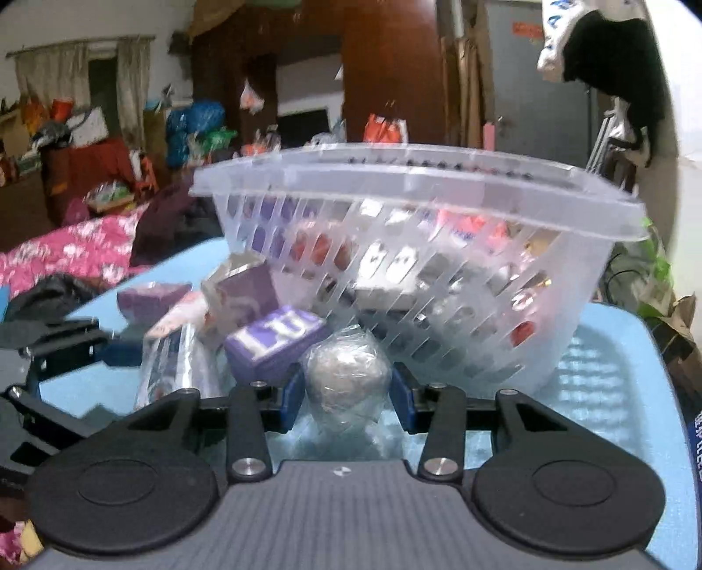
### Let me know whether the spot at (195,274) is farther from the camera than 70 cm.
no

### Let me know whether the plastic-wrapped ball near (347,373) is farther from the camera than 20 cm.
no

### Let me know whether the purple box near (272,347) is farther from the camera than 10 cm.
yes

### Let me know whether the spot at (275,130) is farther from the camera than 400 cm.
no

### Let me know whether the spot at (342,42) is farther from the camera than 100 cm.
yes

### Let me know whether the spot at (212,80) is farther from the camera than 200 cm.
yes

